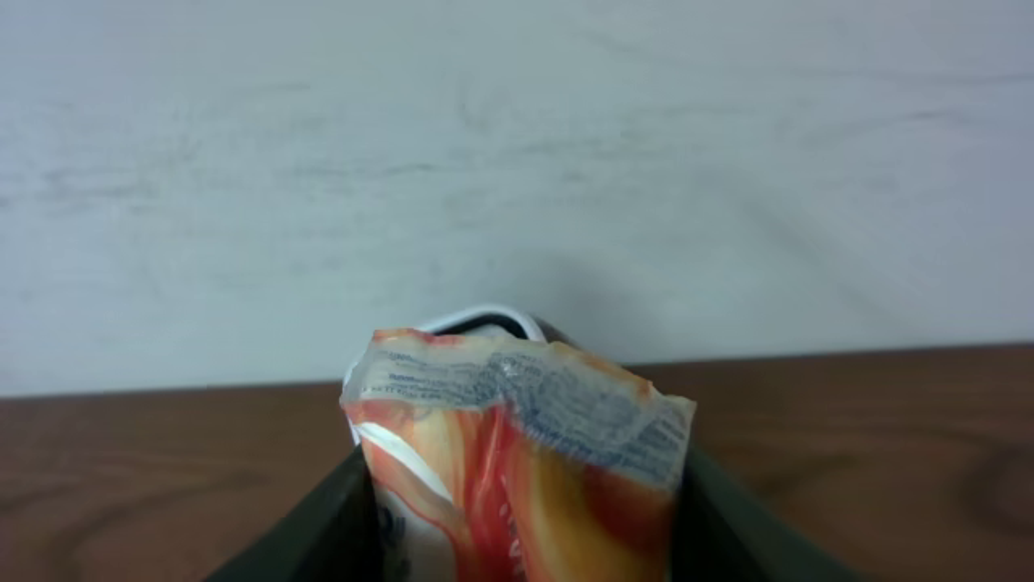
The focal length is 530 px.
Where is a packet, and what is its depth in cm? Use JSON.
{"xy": [525, 442], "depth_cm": 6.9}
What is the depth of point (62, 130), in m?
0.224
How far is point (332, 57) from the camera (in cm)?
19.9
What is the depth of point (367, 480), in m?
0.081
